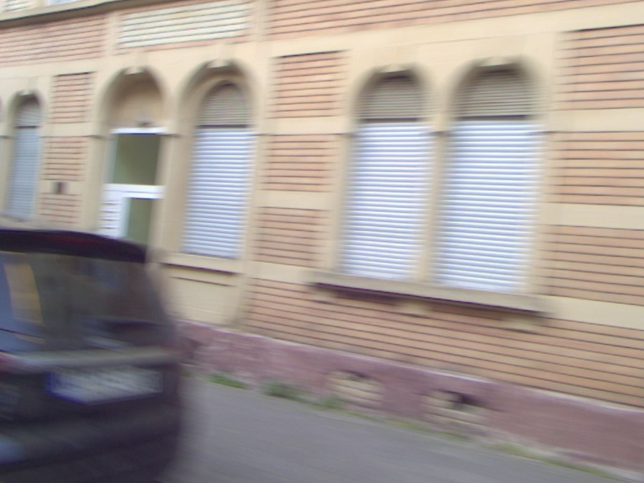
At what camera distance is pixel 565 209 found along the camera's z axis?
19.2ft

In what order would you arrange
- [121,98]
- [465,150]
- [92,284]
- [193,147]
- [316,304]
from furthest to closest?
[121,98] → [193,147] → [316,304] → [465,150] → [92,284]

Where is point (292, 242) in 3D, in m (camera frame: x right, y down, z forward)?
(-0.33, 0.01, 7.36)

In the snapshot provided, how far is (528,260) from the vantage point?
5978mm

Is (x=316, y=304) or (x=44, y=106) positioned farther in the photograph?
(x=44, y=106)

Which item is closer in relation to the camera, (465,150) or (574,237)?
(574,237)

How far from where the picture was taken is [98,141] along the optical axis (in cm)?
932

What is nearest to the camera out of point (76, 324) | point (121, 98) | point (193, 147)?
point (76, 324)

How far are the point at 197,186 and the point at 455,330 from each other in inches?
158

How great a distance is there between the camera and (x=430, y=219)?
654cm

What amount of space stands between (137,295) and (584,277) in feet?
13.0

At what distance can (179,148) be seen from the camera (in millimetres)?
8547

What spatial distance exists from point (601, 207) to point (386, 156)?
7.47 feet

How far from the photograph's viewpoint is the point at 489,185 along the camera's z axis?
21.0ft

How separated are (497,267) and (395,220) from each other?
120 centimetres

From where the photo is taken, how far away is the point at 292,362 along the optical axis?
7.13m

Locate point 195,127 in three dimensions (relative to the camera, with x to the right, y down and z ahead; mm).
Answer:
(-1628, -1404, 8549)

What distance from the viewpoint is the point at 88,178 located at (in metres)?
9.32

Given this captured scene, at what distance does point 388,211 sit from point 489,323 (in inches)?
63.8

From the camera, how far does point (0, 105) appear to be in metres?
10.6

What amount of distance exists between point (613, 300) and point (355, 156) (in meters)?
3.04

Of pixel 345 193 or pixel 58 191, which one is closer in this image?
pixel 345 193

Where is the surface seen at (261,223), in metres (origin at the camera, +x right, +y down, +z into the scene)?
(-0.69, -0.19, 7.61)
